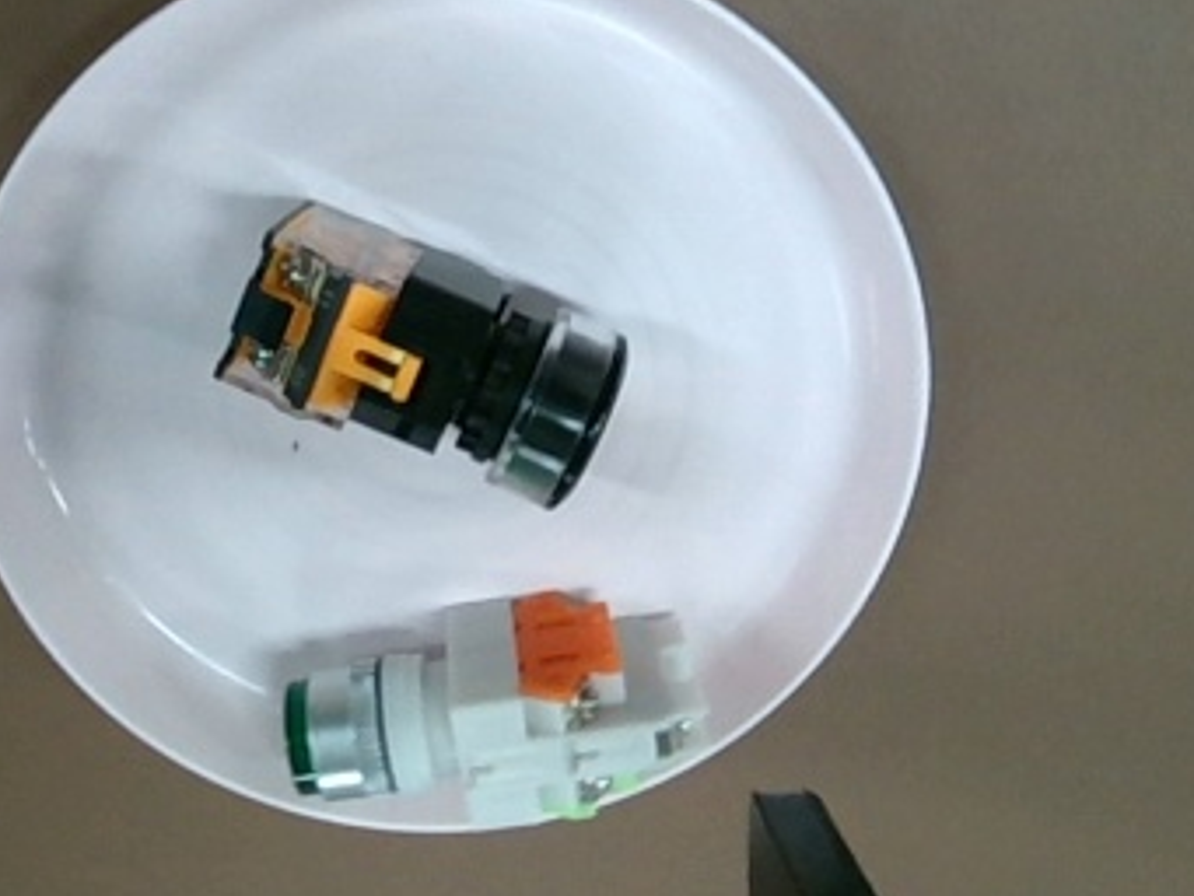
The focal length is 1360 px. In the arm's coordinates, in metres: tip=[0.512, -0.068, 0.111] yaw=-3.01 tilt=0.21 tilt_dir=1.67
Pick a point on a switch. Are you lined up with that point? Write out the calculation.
Switch: at (414, 362)
Spot straight below the gripper: (383, 434)
Gap right in the picture ≈ 0.008 m
Gap up in the picture ≈ 0.029 m
Picture right, in the arm's axes = (cos(yaw), sin(yaw)) = (cos(-3.01), sin(-3.01)) = (-0.991, -0.131)
Picture up, in the arm's axes = (-sin(yaw), cos(yaw)) = (0.131, -0.991)
Move = gap right × picture right + gap up × picture up = 0.008 × (-0.991, -0.131) + 0.029 × (0.131, -0.991) = (-0.004, -0.030) m
Target = tip + move = (0.512, -0.068) + (-0.004, -0.030) = (0.508, -0.098) m
Length of the move = √((-0.004)² + (-0.030)²) = 0.030 m
Lined up (within 0.02 m)? 0.030 ≥ 0.02, so no
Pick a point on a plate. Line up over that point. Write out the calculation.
Plate: at (782, 236)
Spot straight below the gripper: (383, 434)
Gap right in the picture ≈ 0.078 m
Gap up in the picture ≈ 0.042 m
Picture right, in the arm's axes = (cos(yaw), sin(yaw)) = (cos(-3.01), sin(-3.01)) = (-0.991, -0.131)
Picture up, in the arm's axes = (-sin(yaw), cos(yaw)) = (0.131, -0.991)
Move = gap right × picture right + gap up × picture up = 0.078 × (-0.991, -0.131) + 0.042 × (0.131, -0.991) = (-0.072, -0.052) m
Target = tip + move = (0.512, -0.068) + (-0.072, -0.052) = (0.440, -0.120) m
Length of the move = √((-0.072)² + (-0.052)²) = 0.089 m
Already lined up (within 0.02 m)? 0.089 ≥ 0.02, so no
